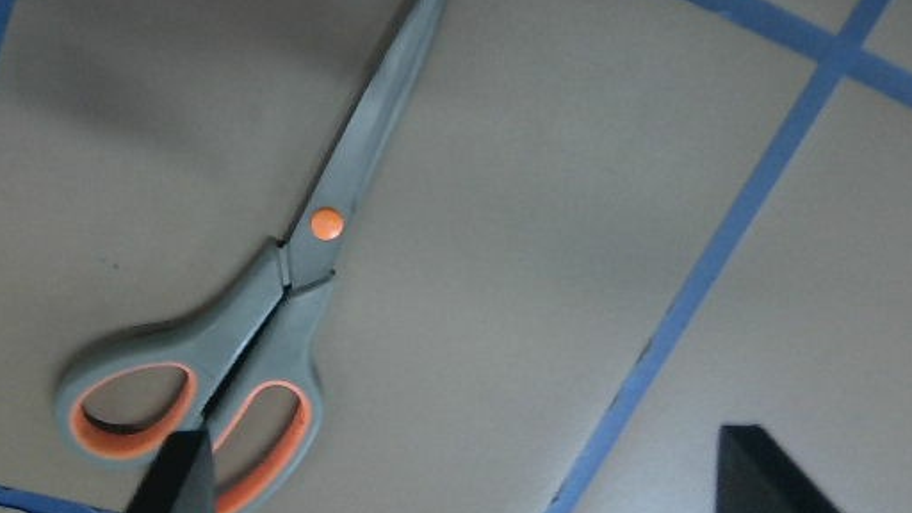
### Which way must the scissors move, left or right in the image, to line up with the gripper?
Right.

### Which sideways move, left or right, lines the gripper up with the handle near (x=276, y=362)?
Left.

### is the robot's hand on the left or right of the blade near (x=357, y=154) in this shot?
Right.

### In the wrist camera image, which vertical direction is the blade from the scissors? Reply with down or up.
Up.

### Within the camera frame, is the blade situated up or down from the handle?
Up.

### Will moving the gripper forward by 20 centimeters overshoot the blade at the fingertips?
Yes.

